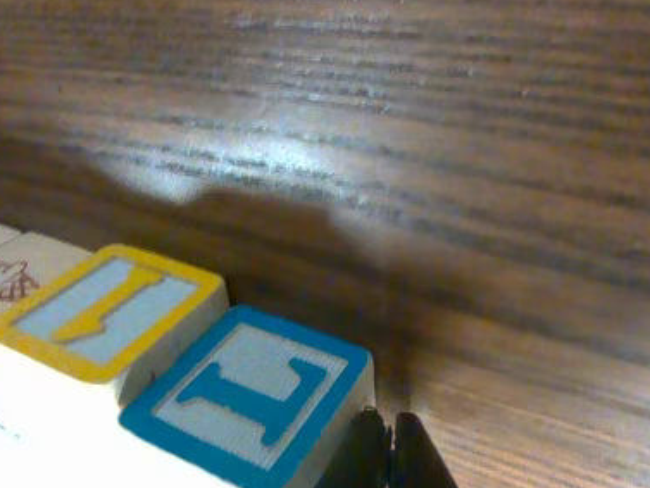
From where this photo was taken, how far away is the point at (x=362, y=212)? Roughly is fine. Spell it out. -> three inches
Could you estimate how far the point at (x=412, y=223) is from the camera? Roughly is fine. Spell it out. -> three inches
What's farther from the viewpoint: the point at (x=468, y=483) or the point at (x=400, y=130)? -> the point at (x=468, y=483)
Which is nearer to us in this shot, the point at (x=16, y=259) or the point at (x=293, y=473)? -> the point at (x=293, y=473)
